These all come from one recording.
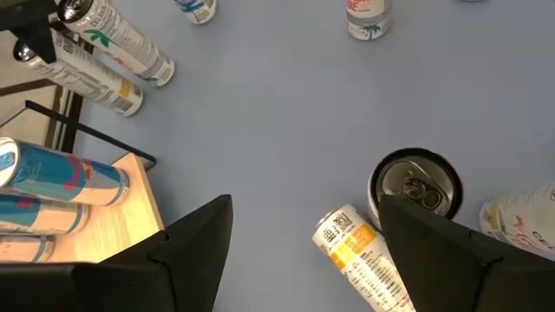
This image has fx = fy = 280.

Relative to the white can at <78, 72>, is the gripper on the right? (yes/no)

Yes

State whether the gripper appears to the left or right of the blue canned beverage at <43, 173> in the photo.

Right

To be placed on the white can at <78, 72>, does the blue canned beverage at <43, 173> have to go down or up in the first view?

Up

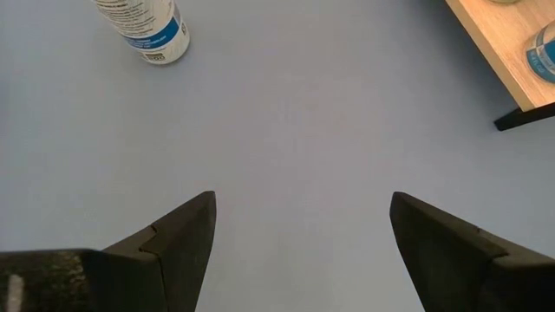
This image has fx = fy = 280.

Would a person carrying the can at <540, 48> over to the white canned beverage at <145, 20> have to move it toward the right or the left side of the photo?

Left

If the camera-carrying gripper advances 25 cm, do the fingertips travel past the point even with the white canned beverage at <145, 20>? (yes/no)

Yes

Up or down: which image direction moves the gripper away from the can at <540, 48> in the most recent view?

Down

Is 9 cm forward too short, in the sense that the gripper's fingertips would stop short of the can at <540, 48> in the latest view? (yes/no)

Yes

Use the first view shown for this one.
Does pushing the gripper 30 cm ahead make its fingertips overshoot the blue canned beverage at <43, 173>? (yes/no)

Yes

